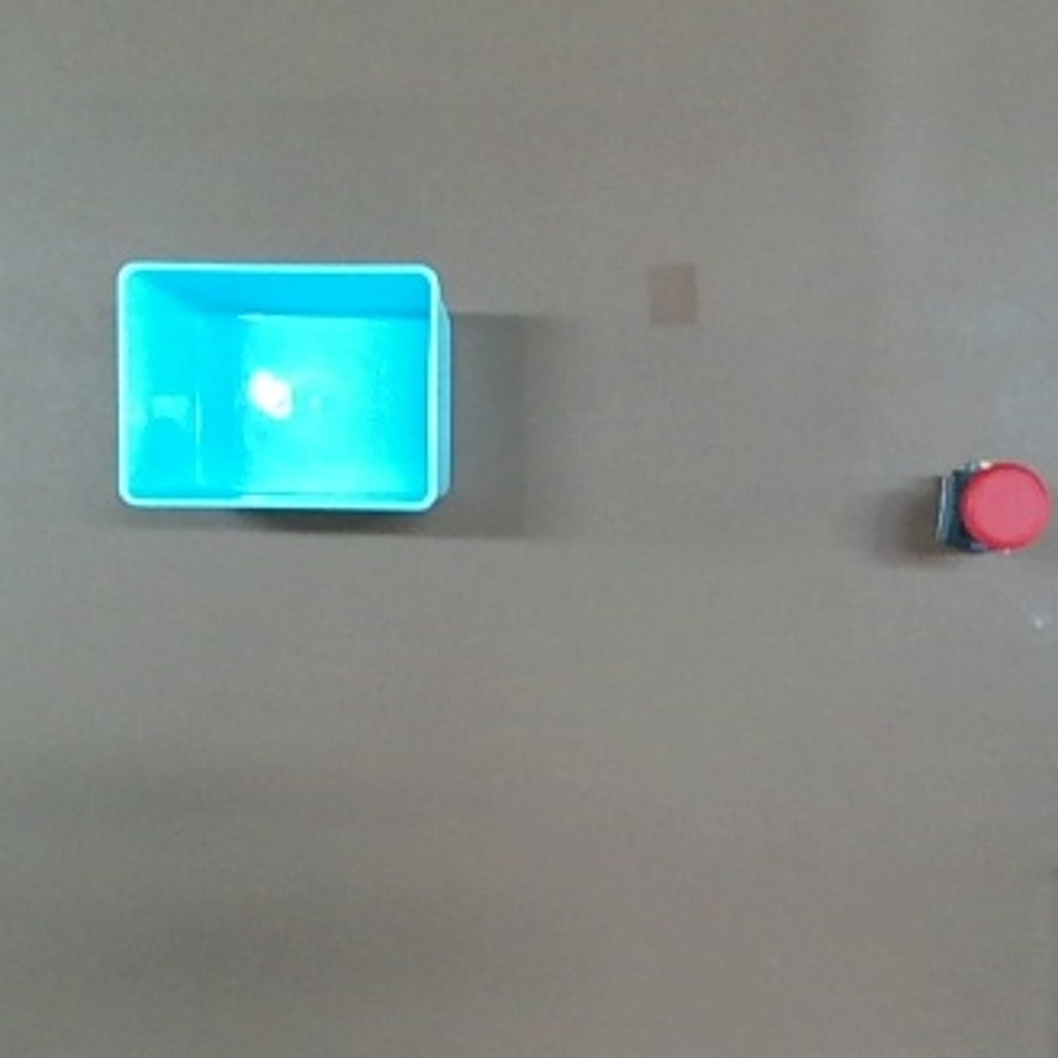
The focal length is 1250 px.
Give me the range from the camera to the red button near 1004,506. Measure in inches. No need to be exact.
21

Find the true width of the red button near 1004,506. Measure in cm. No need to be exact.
4

